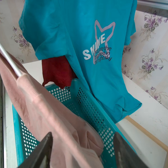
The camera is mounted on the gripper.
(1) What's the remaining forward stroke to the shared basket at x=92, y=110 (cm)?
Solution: 22.2 cm.
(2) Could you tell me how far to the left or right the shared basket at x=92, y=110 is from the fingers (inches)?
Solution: Right by 1.4 in.
